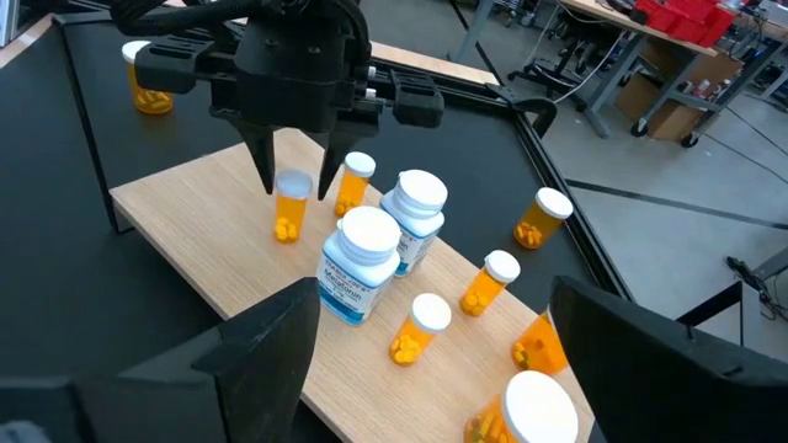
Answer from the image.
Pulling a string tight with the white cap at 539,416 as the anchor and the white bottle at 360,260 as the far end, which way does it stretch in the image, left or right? Left.
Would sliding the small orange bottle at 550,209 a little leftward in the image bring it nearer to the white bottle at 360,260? Yes.
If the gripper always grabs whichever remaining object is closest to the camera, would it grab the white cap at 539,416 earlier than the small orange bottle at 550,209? Yes.
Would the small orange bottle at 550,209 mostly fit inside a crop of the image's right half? Yes.
